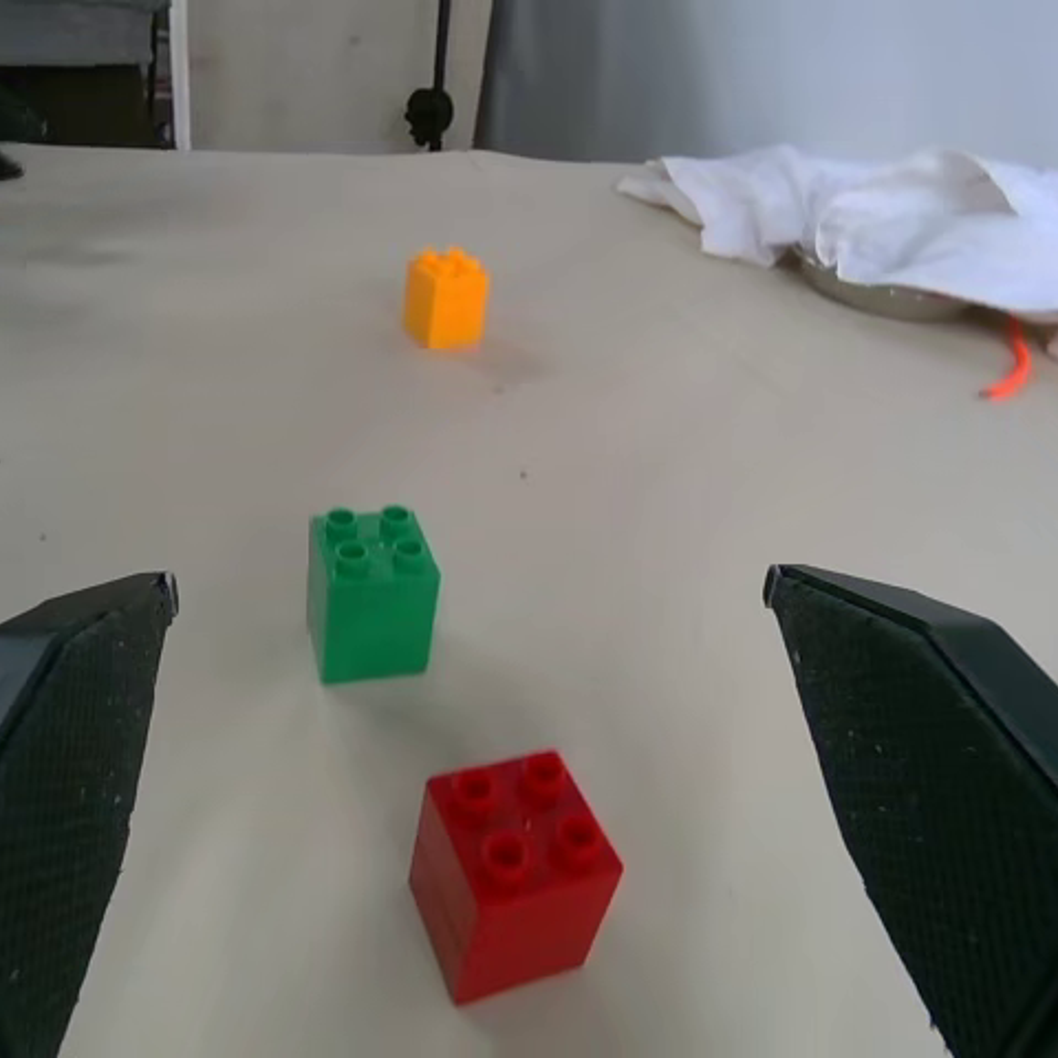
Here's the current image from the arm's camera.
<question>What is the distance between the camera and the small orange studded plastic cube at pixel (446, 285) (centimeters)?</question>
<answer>42.9 cm</answer>
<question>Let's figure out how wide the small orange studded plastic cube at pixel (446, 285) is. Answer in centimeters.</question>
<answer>4.2 cm</answer>
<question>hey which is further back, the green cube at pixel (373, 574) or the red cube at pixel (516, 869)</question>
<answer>the green cube</answer>
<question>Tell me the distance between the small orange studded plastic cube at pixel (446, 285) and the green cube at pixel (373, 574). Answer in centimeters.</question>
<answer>23.7 cm</answer>
